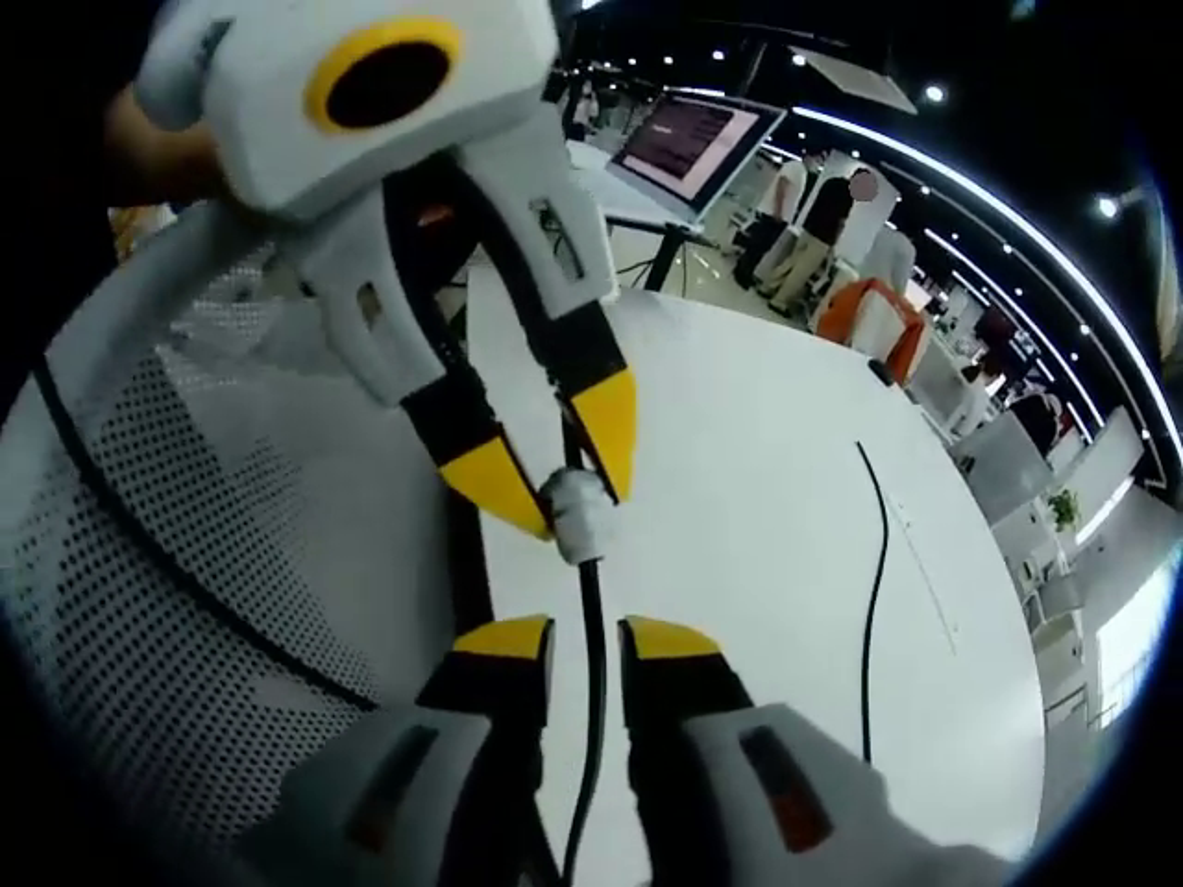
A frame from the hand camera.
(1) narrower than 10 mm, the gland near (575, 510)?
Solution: No.
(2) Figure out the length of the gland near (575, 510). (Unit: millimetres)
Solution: 33 mm.
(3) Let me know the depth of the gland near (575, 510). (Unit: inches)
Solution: Depth: 5.0 in.
